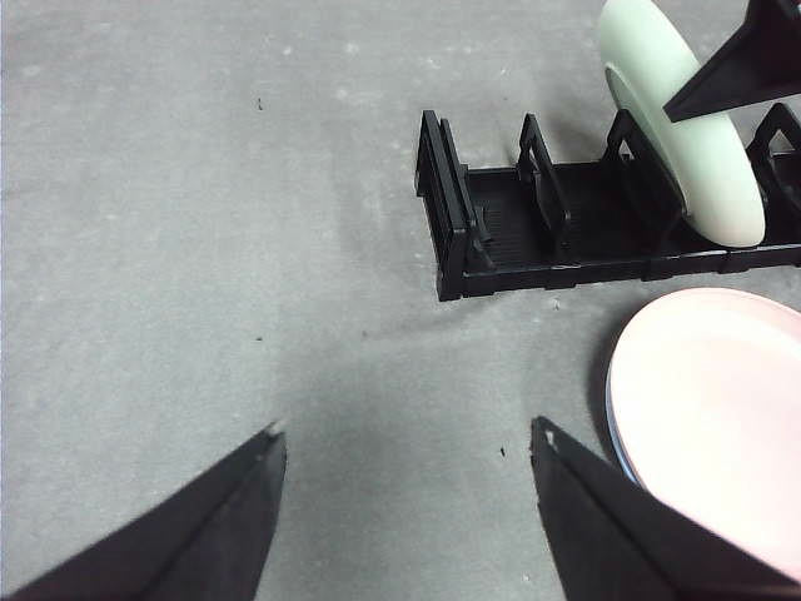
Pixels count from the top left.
The black rack @ (532, 224) right of the gripper? (yes/no)
Yes.

How far ahead of the fingertips, along the gripper's axis, is the pink plate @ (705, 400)?
23.5 centimetres.

Quick check: fingertips to the black rack @ (532, 224), along the approach axis, how far?
34.2 centimetres.

Looking at this frame, should the TCP go left to align with the pink plate? (yes/no)
No.

